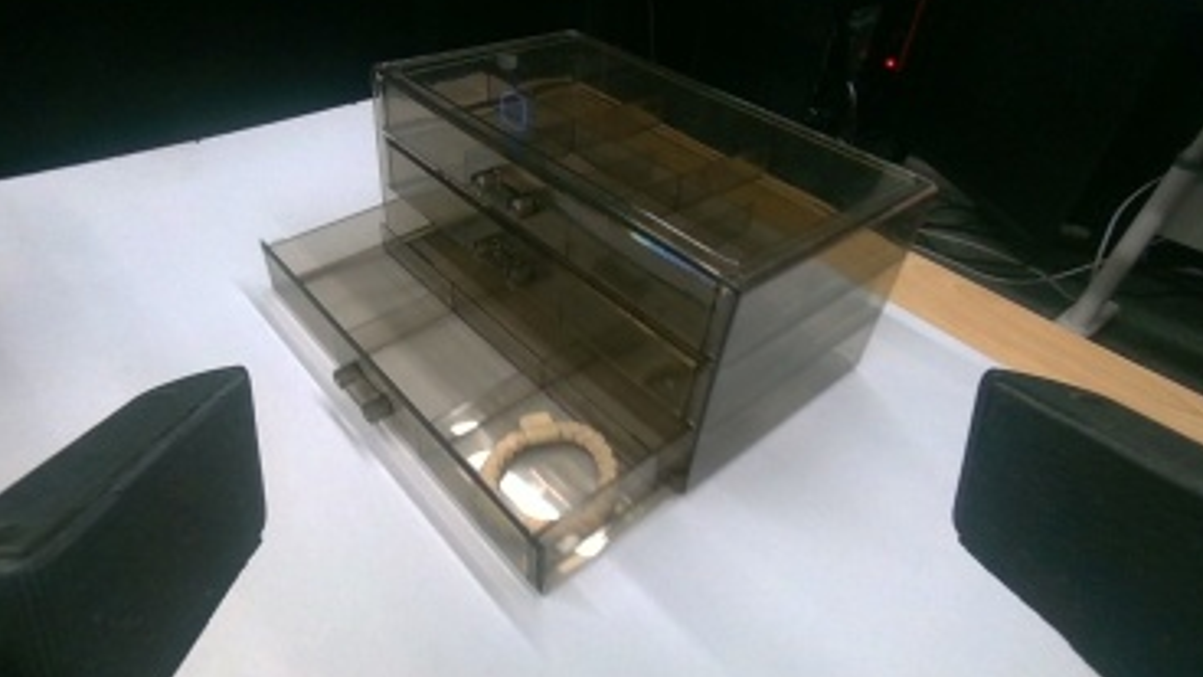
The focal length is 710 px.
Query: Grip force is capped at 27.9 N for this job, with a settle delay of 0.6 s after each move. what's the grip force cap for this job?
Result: The grip force cap is 27.9 N.
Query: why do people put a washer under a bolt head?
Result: It spreads the clamping load over a wider area and protects the surface.
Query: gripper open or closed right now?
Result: Open
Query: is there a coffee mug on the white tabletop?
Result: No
Query: Looking at the picture, what's the actual width of the smoky drawer box located at <622, 260>, in inches?
Result: Looks like 8.9 inches.
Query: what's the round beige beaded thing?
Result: A beaded bracelet
